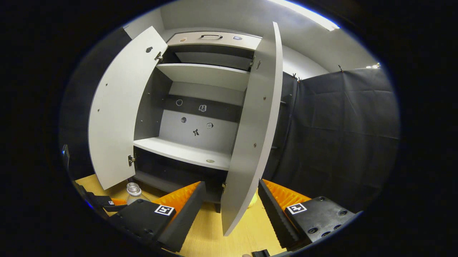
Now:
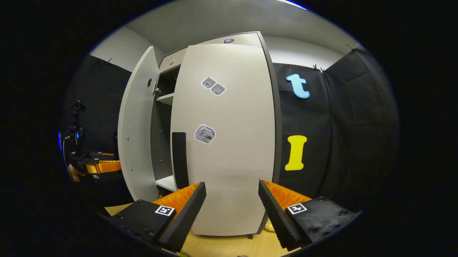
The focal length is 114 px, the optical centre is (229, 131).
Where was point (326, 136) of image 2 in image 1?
[285, 132]
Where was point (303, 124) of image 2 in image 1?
hidden
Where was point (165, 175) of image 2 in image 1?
[142, 136]
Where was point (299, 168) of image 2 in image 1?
hidden
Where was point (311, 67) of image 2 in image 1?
[290, 74]
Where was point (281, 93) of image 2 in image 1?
hidden
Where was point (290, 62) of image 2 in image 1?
hidden
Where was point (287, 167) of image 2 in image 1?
hidden
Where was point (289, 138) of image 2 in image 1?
hidden
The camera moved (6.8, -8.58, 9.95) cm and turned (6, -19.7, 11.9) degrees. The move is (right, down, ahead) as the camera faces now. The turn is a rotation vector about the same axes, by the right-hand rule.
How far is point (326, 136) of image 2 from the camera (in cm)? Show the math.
Same point in image 1: (285, 132)
Lens distortion: too large to triangulate
Depth by eye ≈ 69.6 cm
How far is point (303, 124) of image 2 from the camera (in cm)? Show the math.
Same point in image 1: hidden, so can't triangulate
Depth by eye ≈ 77.4 cm
